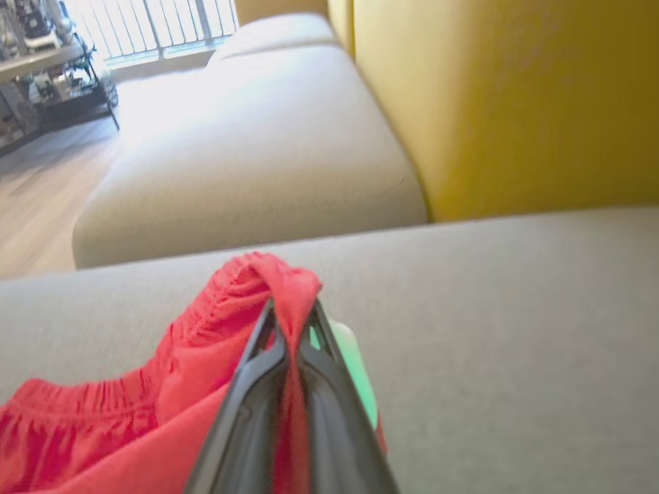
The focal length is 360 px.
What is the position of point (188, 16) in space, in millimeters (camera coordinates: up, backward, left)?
(2167, -3339, 1320)

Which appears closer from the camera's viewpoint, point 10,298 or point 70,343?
point 70,343

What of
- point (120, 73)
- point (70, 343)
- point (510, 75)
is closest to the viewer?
point (70, 343)

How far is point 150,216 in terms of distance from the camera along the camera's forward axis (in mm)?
521

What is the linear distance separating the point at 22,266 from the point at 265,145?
1035 mm

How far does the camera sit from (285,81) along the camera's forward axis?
37.79 inches

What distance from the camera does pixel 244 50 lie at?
4.945 feet

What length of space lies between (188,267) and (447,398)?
0.250 m

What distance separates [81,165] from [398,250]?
1947 mm

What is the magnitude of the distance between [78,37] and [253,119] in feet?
8.291

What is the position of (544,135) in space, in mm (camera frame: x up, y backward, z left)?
(127, -444, -244)

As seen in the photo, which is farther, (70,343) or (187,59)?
(187,59)

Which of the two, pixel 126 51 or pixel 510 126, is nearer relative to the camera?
pixel 510 126

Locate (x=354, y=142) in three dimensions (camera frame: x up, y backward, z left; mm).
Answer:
(167, -599, -38)

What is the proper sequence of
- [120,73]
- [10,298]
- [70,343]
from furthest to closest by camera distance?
[120,73]
[10,298]
[70,343]

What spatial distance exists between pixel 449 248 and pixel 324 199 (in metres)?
0.238

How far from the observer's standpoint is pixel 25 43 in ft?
7.050

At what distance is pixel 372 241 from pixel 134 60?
4.075 metres

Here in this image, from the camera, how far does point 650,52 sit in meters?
0.386

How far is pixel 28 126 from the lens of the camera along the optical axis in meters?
2.286

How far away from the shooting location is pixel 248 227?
1.711 ft

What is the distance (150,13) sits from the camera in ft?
10.797

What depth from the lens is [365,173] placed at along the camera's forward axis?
1.782 feet
